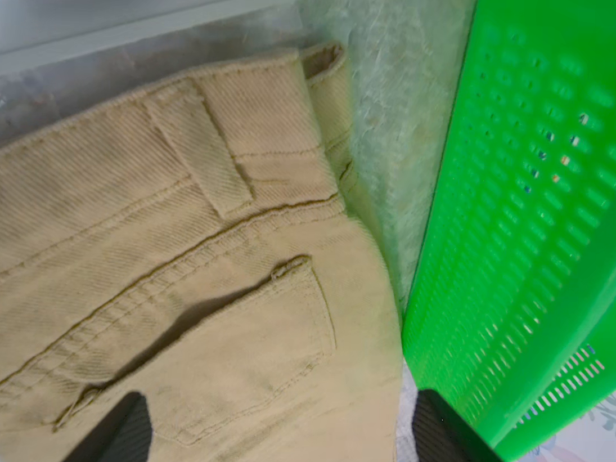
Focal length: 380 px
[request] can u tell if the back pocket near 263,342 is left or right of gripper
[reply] left
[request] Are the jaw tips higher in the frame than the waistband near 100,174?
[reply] no
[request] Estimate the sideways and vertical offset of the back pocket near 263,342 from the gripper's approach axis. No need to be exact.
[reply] left by 1cm; down by 8cm
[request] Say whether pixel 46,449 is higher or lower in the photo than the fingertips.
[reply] lower
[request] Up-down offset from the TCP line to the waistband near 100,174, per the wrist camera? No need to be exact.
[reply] up by 4cm
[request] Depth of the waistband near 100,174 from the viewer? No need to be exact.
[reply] 12cm
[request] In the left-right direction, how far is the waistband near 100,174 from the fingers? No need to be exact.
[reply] left by 6cm
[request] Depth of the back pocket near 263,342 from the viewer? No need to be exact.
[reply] 22cm
